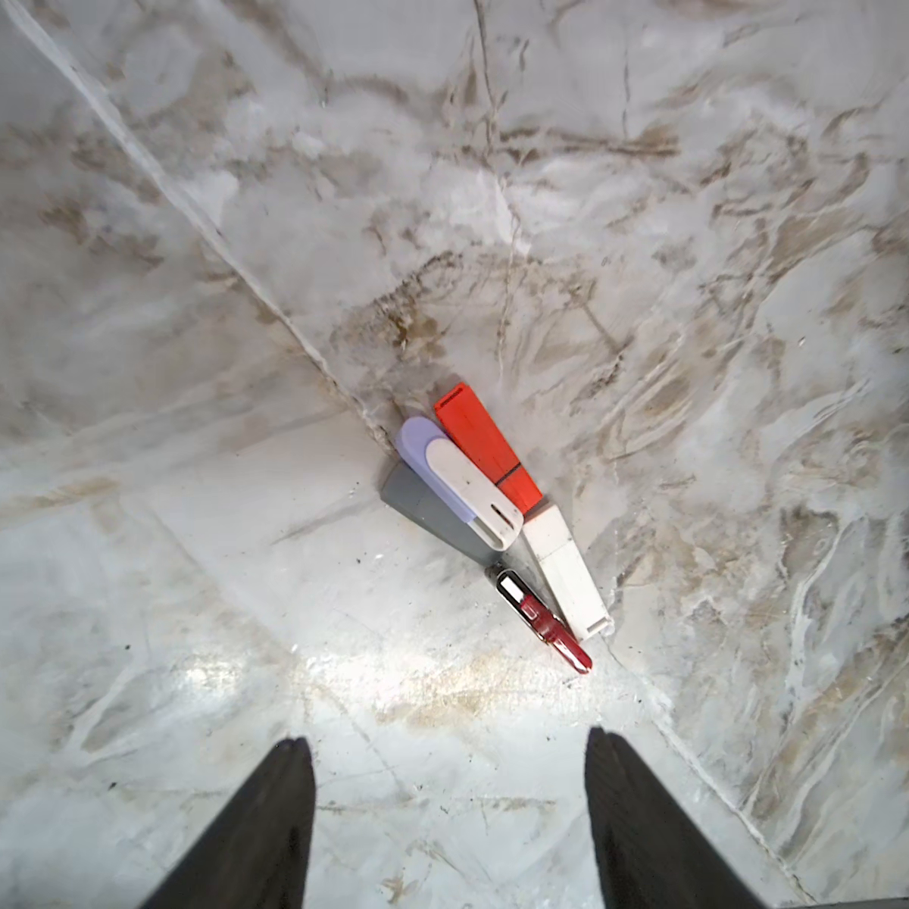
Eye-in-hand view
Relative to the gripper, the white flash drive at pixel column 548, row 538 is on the right.
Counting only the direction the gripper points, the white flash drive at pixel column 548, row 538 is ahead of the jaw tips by 11.3 cm.
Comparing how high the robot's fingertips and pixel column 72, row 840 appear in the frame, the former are higher.
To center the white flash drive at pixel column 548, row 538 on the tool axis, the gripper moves 3.9 cm to the right and 3.1 cm down.
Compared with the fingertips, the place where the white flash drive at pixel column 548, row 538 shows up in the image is higher.
